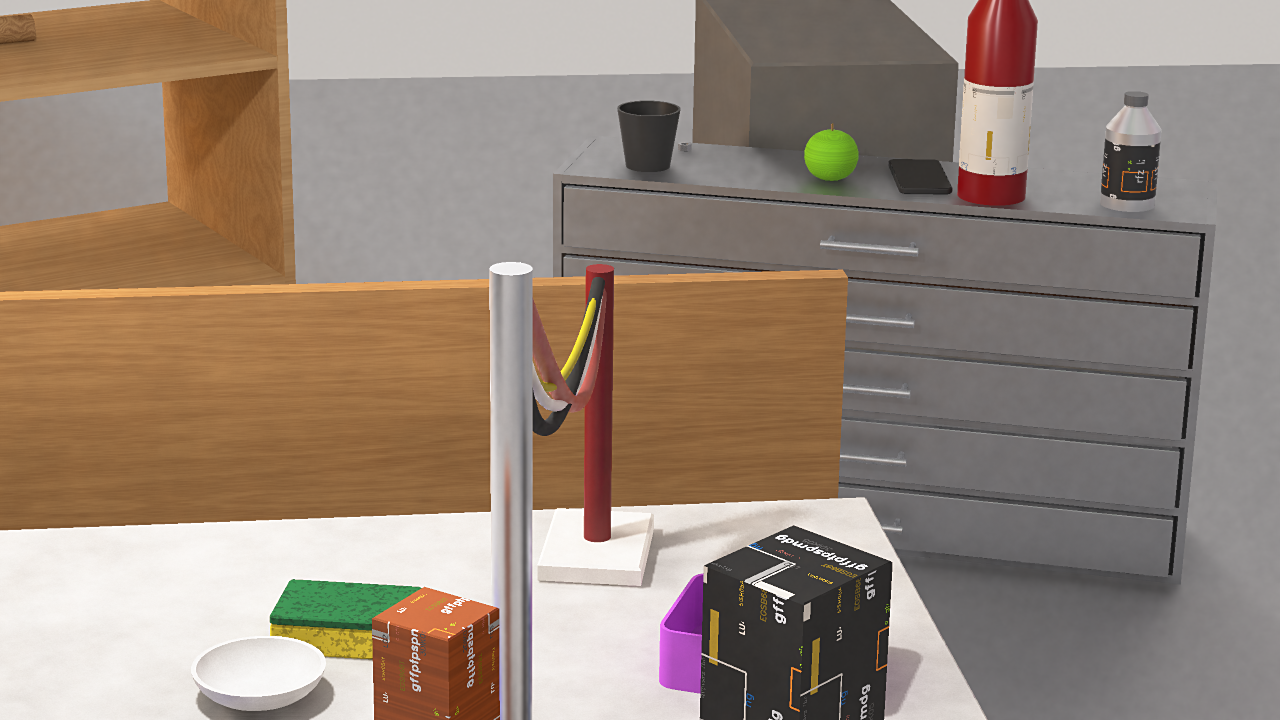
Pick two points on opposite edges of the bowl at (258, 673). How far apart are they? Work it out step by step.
Actual size ≈ 8.0 cm
Edges: (191, 673), (323, 673)
Apparent size = 323 − 191 = 132 px
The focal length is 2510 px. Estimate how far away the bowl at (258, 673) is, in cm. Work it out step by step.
Distance = focal length × actual size ÷ apparent size = 2510 × 8.0 ÷ 132 = 152.1 cm
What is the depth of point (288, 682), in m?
1.546
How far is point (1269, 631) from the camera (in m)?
3.185
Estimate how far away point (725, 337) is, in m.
1.938
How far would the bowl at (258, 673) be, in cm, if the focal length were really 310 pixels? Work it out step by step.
Distance = focal length × actual size ÷ apparent size = 310 × 8.0 ÷ 132 = 18.8 cm
